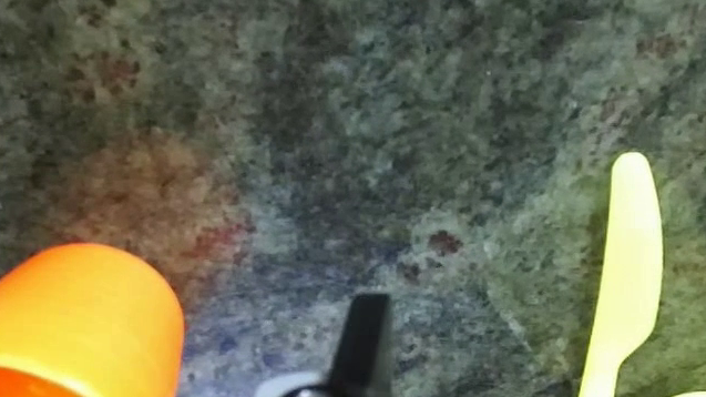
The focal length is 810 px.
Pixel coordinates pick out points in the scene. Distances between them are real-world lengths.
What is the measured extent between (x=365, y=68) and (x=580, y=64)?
67 mm

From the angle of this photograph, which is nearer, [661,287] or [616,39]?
[616,39]

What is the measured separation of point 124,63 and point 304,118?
2.15 inches

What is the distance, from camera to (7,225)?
277mm

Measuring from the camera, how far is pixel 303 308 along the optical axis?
28.7 centimetres

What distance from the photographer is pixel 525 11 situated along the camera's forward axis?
245mm

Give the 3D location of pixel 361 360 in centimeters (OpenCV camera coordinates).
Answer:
(0.2, 2.6, 12.9)

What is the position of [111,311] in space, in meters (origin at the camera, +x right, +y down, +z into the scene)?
(-0.067, 0.032, 0.237)

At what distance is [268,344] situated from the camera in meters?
0.293

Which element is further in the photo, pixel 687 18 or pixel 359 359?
pixel 687 18

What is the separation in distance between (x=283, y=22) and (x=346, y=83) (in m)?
0.026

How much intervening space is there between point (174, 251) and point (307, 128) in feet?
0.205

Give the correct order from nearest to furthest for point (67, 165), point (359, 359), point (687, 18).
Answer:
1. point (359, 359)
2. point (687, 18)
3. point (67, 165)

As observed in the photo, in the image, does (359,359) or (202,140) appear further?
(202,140)

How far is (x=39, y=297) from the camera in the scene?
0.752ft

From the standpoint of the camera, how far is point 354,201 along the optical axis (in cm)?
27.1

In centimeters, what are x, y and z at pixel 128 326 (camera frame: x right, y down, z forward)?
(-6.2, 3.6, 23.5)

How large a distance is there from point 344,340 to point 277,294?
150 millimetres

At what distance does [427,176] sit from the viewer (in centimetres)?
26.7

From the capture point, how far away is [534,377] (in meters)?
0.296

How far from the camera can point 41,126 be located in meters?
0.264

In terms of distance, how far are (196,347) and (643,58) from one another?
0.181 meters

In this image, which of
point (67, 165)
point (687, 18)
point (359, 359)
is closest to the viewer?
point (359, 359)
